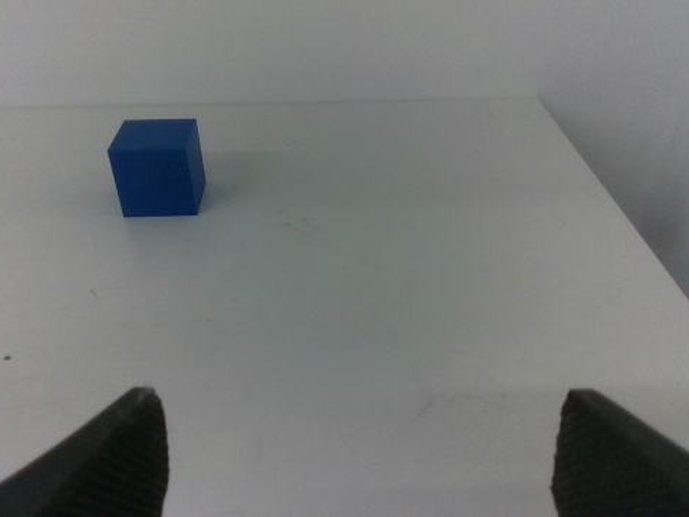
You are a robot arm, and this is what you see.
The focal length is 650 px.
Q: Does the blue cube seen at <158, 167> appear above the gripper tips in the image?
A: Yes
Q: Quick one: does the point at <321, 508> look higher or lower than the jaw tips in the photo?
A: Lower
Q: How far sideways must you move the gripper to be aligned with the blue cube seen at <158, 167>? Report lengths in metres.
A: Left 0.122 m
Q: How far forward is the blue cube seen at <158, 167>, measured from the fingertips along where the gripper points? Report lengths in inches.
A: 12.9 in
